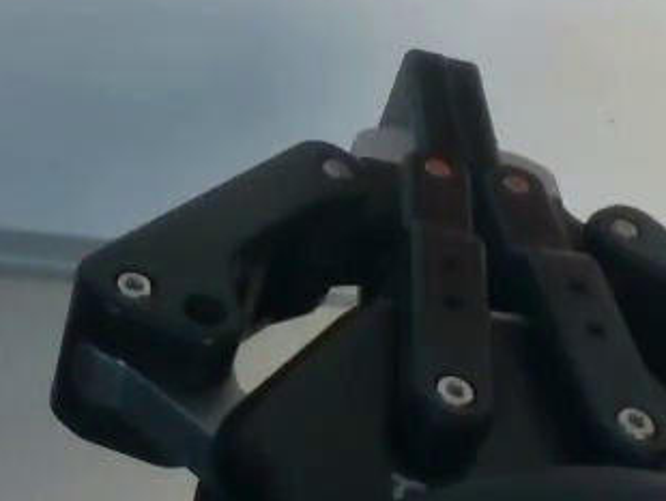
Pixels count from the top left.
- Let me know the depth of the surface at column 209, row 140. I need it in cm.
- Roughly 34.4 cm.
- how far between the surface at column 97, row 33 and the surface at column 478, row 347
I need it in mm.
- Approximately 198 mm.
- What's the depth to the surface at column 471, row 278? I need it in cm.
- Looks like 16.3 cm.
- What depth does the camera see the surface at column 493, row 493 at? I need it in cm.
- Depth: 12.0 cm.
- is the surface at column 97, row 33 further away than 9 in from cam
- yes
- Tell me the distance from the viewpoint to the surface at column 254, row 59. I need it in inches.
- I'd estimate 12.9 in.
